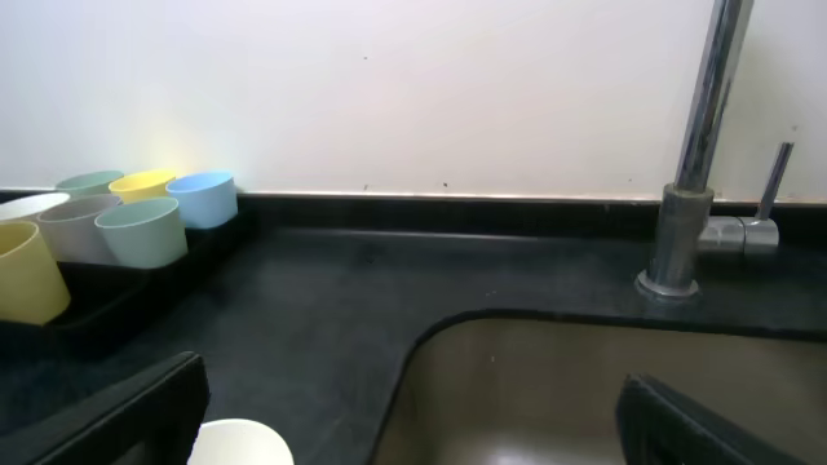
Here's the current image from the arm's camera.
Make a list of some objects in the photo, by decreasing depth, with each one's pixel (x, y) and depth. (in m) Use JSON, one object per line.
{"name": "light green cup", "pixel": [96, 182], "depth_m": 0.555}
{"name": "yellow cup", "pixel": [138, 186], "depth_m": 0.535}
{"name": "blue cup", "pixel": [204, 199], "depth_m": 0.480}
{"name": "white cup", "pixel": [25, 208], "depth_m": 0.467}
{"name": "gray cup", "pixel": [70, 233], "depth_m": 0.425}
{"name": "light green cup", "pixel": [146, 234], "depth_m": 0.406}
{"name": "yellow cup", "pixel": [32, 288], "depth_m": 0.375}
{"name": "black tray", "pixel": [109, 306], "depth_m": 0.356}
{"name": "metal faucet", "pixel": [686, 203], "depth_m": 0.338}
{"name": "sink", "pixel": [489, 390], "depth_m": 0.306}

